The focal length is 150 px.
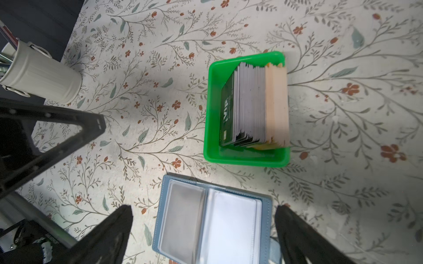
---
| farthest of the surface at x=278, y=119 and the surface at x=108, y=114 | The surface at x=108, y=114 |
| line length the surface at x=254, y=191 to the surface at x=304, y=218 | 6 centimeters |
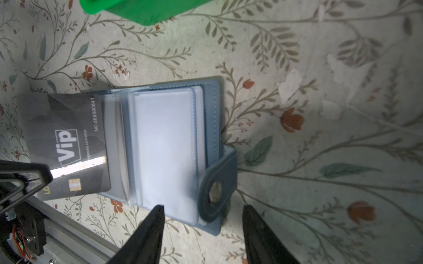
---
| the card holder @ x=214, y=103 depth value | 10 centimeters |
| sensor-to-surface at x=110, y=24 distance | 13 centimeters |
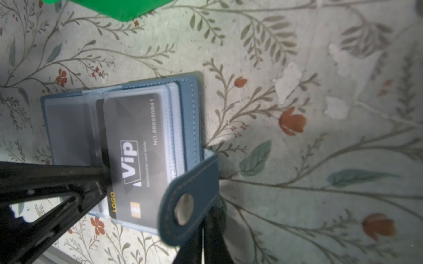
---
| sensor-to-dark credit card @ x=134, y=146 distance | 10 centimeters |
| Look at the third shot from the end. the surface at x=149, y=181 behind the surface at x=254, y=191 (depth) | 6 centimeters |
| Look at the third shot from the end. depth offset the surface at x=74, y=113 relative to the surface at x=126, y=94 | -21 centimeters |
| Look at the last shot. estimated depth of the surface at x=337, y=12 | 6 centimeters |
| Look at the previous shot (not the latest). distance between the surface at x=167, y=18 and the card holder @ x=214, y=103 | 7 centimeters |
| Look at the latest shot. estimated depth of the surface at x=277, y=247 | 8 centimeters |
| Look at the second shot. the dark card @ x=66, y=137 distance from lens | 12 centimeters |
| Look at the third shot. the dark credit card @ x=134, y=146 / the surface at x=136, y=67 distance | 5 centimeters |
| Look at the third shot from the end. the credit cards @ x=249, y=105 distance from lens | 17 centimeters |
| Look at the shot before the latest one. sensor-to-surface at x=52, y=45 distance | 17 centimeters |
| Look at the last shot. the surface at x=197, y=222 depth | 6 centimeters |
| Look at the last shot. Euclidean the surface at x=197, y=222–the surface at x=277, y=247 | 5 centimeters |
